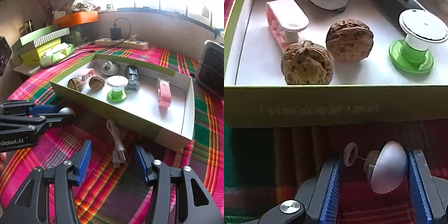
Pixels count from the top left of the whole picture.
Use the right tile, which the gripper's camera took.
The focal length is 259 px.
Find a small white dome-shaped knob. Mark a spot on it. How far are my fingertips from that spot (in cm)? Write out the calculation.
Where the fingertips would meet: pixel (373, 159), depth ≈ 13.1 cm
Small white dome-shaped knob: pixel (389, 173), depth ≈ 10.9 cm
Forward = object depth - fingertip depth = 10.9 - 13.1 = -2.2 cm
Right of the fingertips ≈ 0.7 cm
Down from the fingertips ≈ 0.1 cm
Straight-line distance = √(forward² + right² + down²) = √((-2.2)² + 0.7² + 0.1²) = 2.3 cm
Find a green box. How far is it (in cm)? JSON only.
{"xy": [374, 107], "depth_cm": 12.8}
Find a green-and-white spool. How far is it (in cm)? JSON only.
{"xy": [416, 46], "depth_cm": 16.3}
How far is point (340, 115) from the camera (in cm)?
13.0
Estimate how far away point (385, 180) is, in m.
0.11
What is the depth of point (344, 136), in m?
0.14
